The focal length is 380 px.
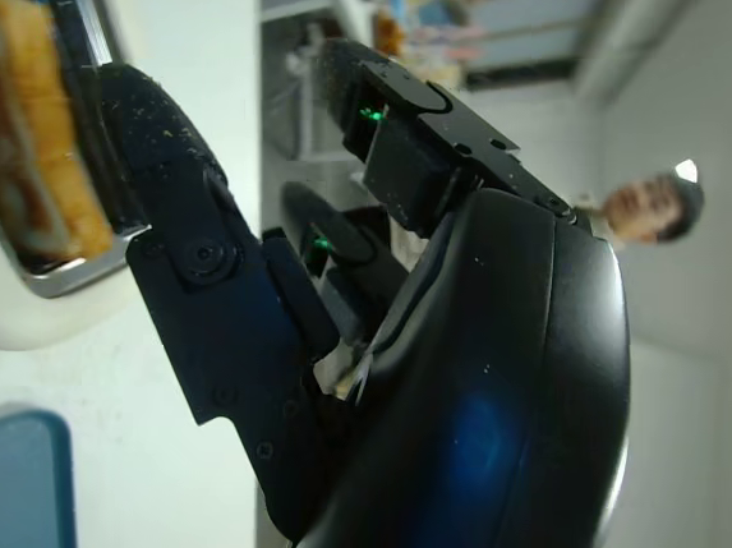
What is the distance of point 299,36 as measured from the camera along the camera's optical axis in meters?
2.188

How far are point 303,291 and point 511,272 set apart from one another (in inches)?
1.55

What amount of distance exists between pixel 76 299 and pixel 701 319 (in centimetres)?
415.4

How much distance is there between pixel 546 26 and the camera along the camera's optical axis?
387.8 cm

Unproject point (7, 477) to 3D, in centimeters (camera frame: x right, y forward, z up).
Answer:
(-25.4, 25.5, -14.4)

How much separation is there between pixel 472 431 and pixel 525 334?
0.018 metres

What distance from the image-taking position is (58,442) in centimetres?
28.9

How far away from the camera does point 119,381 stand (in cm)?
35.0

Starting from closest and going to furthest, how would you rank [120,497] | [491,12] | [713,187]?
[120,497]
[713,187]
[491,12]

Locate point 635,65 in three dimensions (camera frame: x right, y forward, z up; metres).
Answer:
(2.714, 3.917, 2.098)

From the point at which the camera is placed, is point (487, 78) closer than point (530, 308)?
No

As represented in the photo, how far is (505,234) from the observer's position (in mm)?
73

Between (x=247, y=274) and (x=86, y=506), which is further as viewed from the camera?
(x=86, y=506)

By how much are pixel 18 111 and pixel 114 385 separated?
0.293 meters

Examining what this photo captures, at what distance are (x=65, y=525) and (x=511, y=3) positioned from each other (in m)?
4.665

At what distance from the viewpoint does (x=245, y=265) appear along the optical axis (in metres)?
0.075

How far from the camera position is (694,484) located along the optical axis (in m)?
3.128

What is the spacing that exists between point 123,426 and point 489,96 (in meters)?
5.265

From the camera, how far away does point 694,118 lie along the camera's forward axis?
3195 mm

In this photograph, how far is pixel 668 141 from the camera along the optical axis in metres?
3.478

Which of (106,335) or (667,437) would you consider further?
(667,437)

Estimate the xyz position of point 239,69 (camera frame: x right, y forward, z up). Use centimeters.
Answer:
(-15.7, 47.1, 25.3)

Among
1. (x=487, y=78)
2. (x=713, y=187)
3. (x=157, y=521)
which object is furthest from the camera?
(x=487, y=78)
